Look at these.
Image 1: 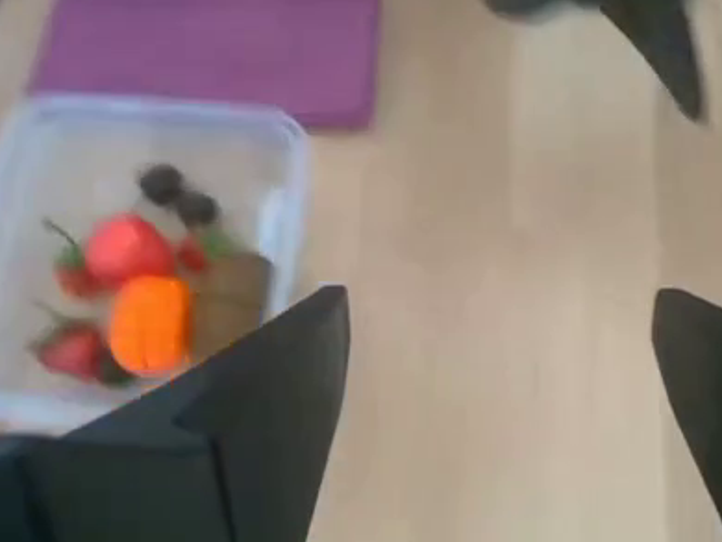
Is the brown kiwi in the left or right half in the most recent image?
left

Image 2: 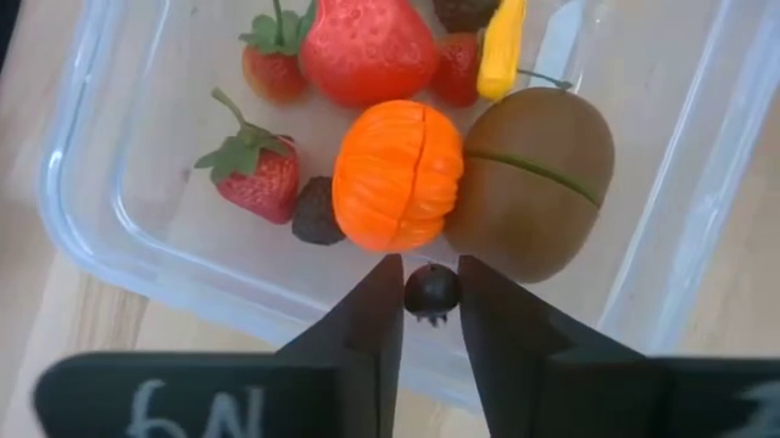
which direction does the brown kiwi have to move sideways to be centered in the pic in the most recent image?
left

